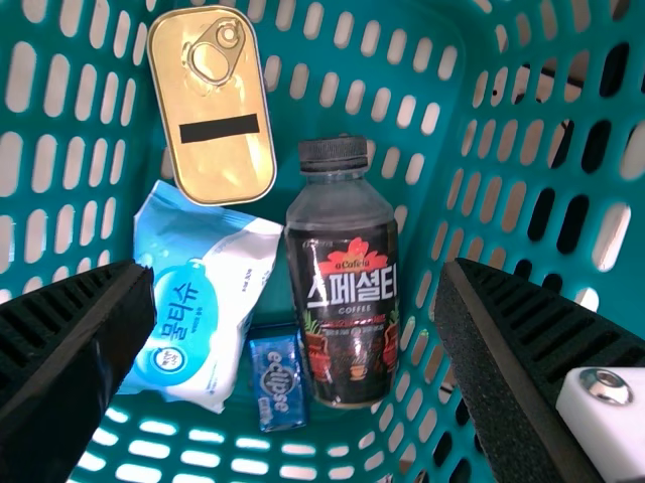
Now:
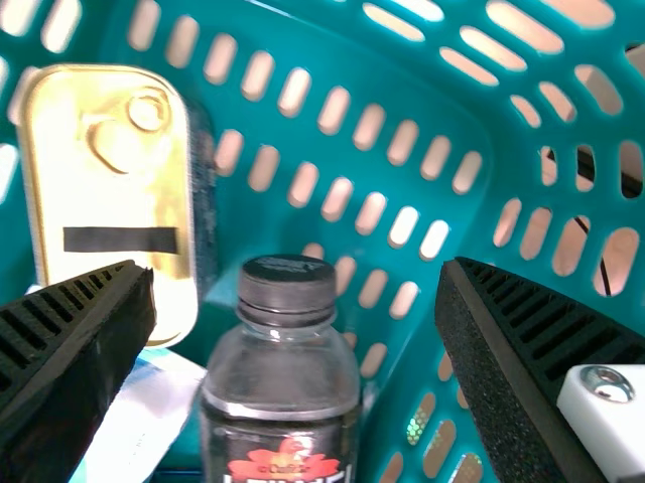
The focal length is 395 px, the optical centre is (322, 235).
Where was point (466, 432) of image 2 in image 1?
[470, 228]
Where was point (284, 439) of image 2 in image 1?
[350, 242]
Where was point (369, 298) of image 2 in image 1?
[389, 170]
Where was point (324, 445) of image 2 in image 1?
[376, 244]
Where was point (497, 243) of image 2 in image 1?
[475, 105]
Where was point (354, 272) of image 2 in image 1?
[375, 151]
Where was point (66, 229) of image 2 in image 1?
[181, 126]
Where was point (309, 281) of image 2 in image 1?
[349, 137]
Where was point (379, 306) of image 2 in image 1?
[397, 175]
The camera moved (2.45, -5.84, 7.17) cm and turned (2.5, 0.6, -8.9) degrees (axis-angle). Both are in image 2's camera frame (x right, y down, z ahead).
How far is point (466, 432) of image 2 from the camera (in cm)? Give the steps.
Match in image 1: (470, 228)
Lens distortion: small
With the camera's turn undone = (470, 228) rotated by (-2.5, -0.6, 8.9) degrees = (463, 268)
Disparity in y = 268 - 432 = -164 px
Pixels from centre = 268 - 235 = 33 px
Depth = (focal length · move down - pixels from centre · move ahead) / disparity = (395 · (-5.84) - 33 · 7.17) / (-164) = (-2306.8 - 236.61) / (-164) = -2543.41 / (-164) = 15.5 cm
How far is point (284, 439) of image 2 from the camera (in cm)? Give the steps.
Match in image 1: (350, 242)
Lens distortion: small
With the camera's turn undone = (350, 242) rotated by (-2.5, -0.6, 8.9) degrees = (343, 263)
Disparity in y = 263 - 439 = -176 px
Pixels from centre = 263 - 235 = 28 px
Depth = (focal length · move down - pixels from centre · move ahead) / disparity = (395 · (-5.84) - 28 · 7.17) / (-176) = (-2306.8 - 200.76) / (-176) = -2507.56 / (-176) = 14.2 cm
